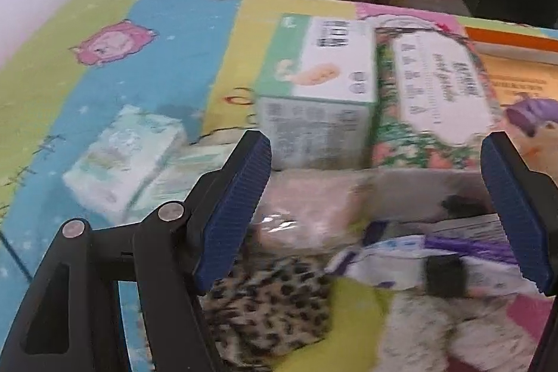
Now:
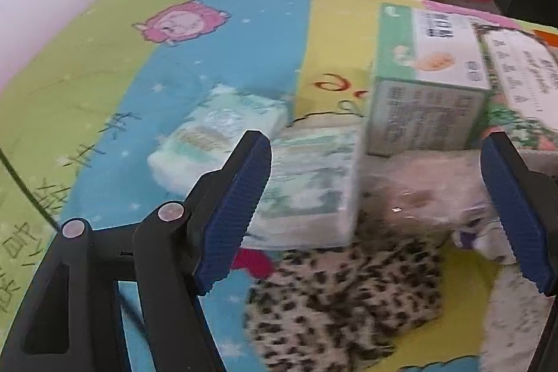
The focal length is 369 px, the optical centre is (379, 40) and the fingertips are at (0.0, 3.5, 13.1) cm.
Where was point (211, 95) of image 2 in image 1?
[118, 116]
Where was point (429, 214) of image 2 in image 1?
[293, 237]
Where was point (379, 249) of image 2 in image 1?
[259, 268]
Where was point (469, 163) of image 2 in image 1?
[339, 184]
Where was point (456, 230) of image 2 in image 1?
[338, 252]
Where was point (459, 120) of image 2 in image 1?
[349, 135]
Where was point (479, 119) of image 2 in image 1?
[369, 134]
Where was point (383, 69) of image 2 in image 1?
[261, 86]
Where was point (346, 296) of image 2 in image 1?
[217, 313]
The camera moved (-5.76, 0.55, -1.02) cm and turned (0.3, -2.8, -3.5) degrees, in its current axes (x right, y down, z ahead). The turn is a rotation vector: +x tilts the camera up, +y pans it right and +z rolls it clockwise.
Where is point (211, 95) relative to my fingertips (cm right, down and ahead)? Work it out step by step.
Match in image 1: (118, 116)
Lens distortion: too large to triangulate
Estimated depth ≈ 20.6 cm
Right of the camera ≈ -10.1 cm
Down from the camera ≈ 3.3 cm
From the fingertips = (right, down, depth) - fingertips = (-10.1, 3.3, 20.6) - (0.0, 3.5, 13.1) = (-10.1, -0.2, 7.5) cm
If I closed now, would that point be between the fingertips? no
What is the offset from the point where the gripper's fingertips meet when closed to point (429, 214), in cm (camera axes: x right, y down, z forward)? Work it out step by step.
Match in image 1: (293, 237)
Lens distortion: too large to triangulate
Estimated depth ≈ 15.1 cm
Right of the camera ≈ 2.3 cm
Down from the camera ≈ 7.8 cm
From the fingertips = (right, down, depth) - fingertips = (2.3, 7.8, 15.1) - (0.0, 3.5, 13.1) = (2.3, 4.3, 2.0) cm
If I closed now, would that point be between the fingertips? no
